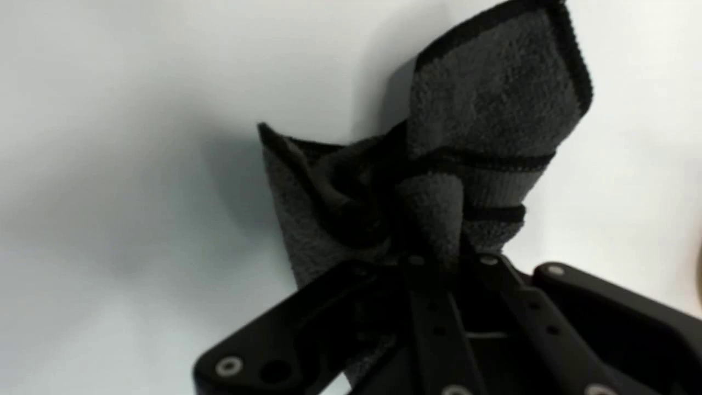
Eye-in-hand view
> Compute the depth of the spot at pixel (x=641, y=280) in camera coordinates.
19.7 centimetres
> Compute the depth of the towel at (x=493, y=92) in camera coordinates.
13.7 centimetres
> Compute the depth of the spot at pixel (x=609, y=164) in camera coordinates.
18.6 centimetres
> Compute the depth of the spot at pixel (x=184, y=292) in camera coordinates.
17.5 centimetres
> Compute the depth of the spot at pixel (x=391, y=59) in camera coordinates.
17.0 centimetres
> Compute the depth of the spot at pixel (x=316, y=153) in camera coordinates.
16.4 centimetres
